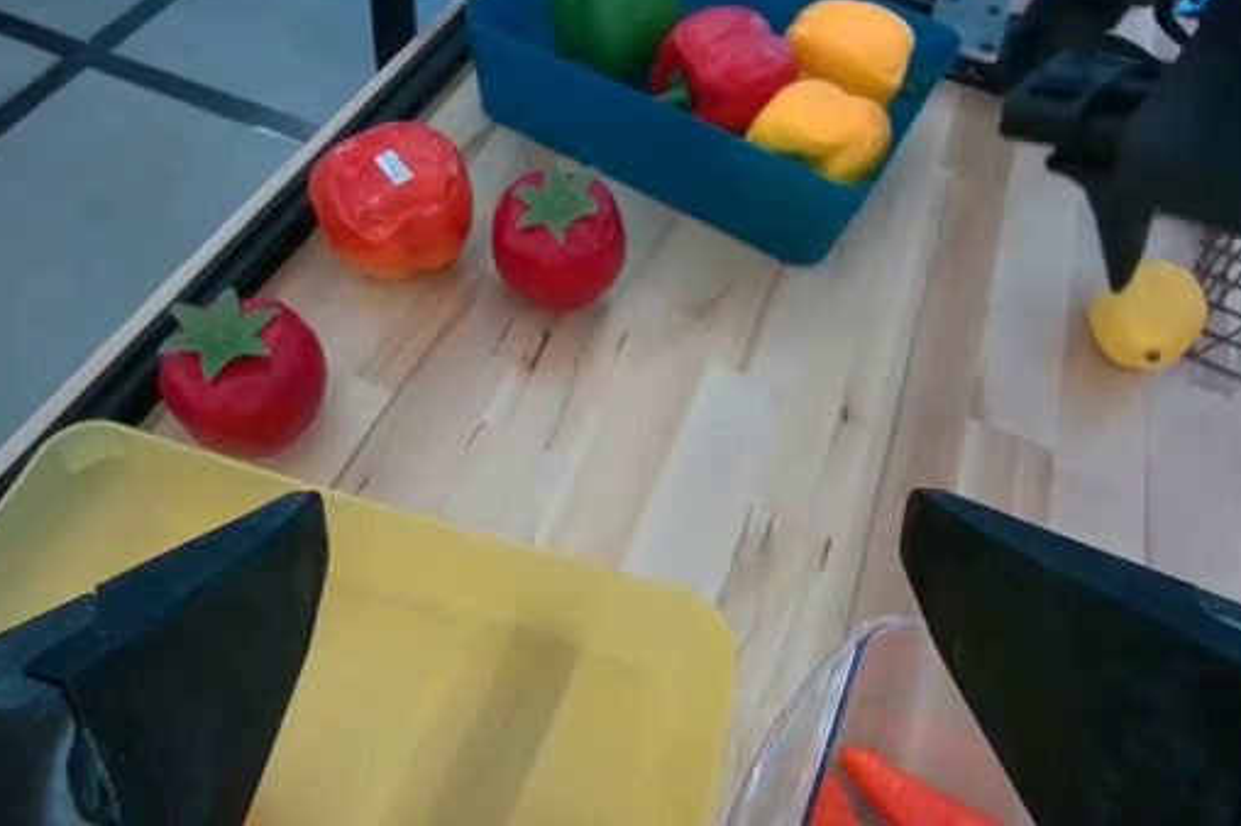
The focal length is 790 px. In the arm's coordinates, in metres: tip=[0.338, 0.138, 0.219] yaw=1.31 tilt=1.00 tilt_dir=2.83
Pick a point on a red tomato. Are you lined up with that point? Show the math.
Red tomato: at (560, 238)
Going straight down, the gripper lands at: (525, 816)
Gap right in the image ≈ 0.008 m
Gap up in the image ≈ 0.229 m
Image right, in the arm's axes = (cos(yaw), sin(yaw)) = (cos(1.31), sin(1.31)) = (0.258, 0.966)
Image up, in the arm's axes = (-sin(yaw), cos(yaw)) = (-0.966, 0.258)
Move = gap right × image right + gap up × image up = 0.008 × (0.258, 0.966) + 0.229 × (-0.966, 0.258) = (-0.219, 0.067) m
Goal = tip + move = (0.338, 0.138) + (-0.219, 0.067) = (0.119, 0.205) m
Distance to move = √((-0.219)² + 0.067²) = 0.229 m
Lined up (within 0.02 m)? 0.229 ≥ 0.02, so no
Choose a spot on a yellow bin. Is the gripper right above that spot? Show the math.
Yellow bin: at (516, 683)
Going straight down, the gripper lands at: (525, 816)
Gap right in the image ≈ -0.005 m
Gap up in the image ≈ 0.047 m
Image right, in the arm's axes = (cos(yaw), sin(yaw)) = (cos(1.31), sin(1.31)) = (0.258, 0.966)
Image up, in the arm's axes = (-sin(yaw), cos(yaw)) = (-0.966, 0.258)
Move = gap right × image right + gap up × image up = -0.005 × (0.258, 0.966) + 0.047 × (-0.966, 0.258) = (-0.047, 0.007) m
Goal = tip + move = (0.338, 0.138) + (-0.047, 0.007) = (0.291, 0.145) m
Distance to move = √((-0.047)² + 0.007²) = 0.048 m
Lined up (within 0.02 m)? 0.048 ≥ 0.02, so no
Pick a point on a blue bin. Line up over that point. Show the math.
Blue bin: at (743, 189)
Going straight down, the gripper lands at: (525, 816)
Gap right in the image ≈ 0.110 m
Gap up in the image ≈ 0.296 m
Image right, in the arm's axes = (cos(yaw), sin(yaw)) = (cos(1.31), sin(1.31)) = (0.258, 0.966)
Image up, in the arm's axes = (-sin(yaw), cos(yaw)) = (-0.966, 0.258)
Move = gap right × image right + gap up × image up = 0.110 × (0.258, 0.966) + 0.296 × (-0.966, 0.258) = (-0.258, 0.183) m
Goal = tip + move = (0.338, 0.138) + (-0.258, 0.183) = (0.080, 0.321) m
Distance to move = √((-0.258)² + 0.183²) = 0.316 m
Lined up already (within 0.02 m)? 0.316 ≥ 0.02, so no
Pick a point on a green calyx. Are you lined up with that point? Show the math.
Green calyx: at (218, 336)
Going straight down, the gripper lands at: (525, 816)
Gap right in the image ≈ -0.130 m
Gap up in the image ≈ 0.159 m
Image right, in the arm's axes = (cos(yaw), sin(yaw)) = (cos(1.31), sin(1.31)) = (0.258, 0.966)
Image up, in the arm's axes = (-sin(yaw), cos(yaw)) = (-0.966, 0.258)
Move = gap right × image right + gap up × image up = -0.130 × (0.258, 0.966) + 0.159 × (-0.966, 0.258) = (-0.187, -0.085) m
Goal = tip + move = (0.338, 0.138) + (-0.187, -0.085) = (0.151, 0.053) m
Distance to move = √((-0.187)² + (-0.085)²) = 0.205 m
Lined up (within 0.02 m)? 0.205 ≥ 0.02, so no
